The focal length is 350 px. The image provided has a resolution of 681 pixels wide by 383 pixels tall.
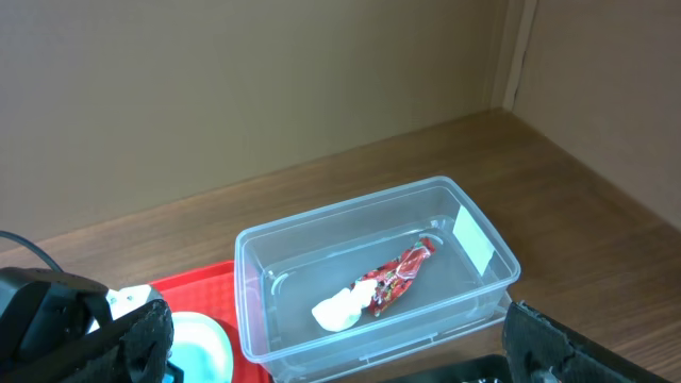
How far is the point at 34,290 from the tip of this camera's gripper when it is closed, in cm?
24.7

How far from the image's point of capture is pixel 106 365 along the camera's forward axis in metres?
0.069

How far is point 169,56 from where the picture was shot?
0.534 m

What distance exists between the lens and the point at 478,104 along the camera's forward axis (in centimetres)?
77.4

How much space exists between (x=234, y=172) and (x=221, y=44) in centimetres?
25.1

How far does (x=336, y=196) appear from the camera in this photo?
647mm

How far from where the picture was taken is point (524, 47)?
0.692 m

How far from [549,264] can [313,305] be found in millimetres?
340

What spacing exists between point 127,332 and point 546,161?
28.42 inches

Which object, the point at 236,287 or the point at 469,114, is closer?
the point at 236,287

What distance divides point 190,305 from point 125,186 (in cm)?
29.2

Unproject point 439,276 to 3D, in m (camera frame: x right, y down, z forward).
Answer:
(0.146, 0.122, 0.490)

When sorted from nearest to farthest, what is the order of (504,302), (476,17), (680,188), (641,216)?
1. (504,302)
2. (680,188)
3. (641,216)
4. (476,17)

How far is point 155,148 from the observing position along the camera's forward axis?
0.620 meters

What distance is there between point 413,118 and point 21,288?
677 mm

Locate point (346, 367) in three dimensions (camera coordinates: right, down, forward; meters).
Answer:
(0.011, 0.213, 0.413)

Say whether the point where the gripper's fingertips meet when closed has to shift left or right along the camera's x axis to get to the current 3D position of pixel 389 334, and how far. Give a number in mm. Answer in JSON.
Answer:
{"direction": "right", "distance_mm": 59}

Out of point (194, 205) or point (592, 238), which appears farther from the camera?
point (194, 205)

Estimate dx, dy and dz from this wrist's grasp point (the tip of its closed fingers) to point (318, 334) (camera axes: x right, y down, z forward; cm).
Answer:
(-2.4, 15.5, 35.9)

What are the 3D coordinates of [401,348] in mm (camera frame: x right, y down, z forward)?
(79, 195, 423)

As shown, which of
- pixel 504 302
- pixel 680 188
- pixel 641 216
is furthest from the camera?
pixel 641 216

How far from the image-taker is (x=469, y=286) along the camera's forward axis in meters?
0.472

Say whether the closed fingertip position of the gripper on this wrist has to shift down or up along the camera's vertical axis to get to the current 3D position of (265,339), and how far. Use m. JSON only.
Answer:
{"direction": "down", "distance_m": 0.151}

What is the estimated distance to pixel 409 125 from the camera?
0.754 m

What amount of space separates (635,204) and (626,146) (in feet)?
0.310

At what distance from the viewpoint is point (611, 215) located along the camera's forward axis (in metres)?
0.535

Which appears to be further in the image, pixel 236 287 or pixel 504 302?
pixel 504 302
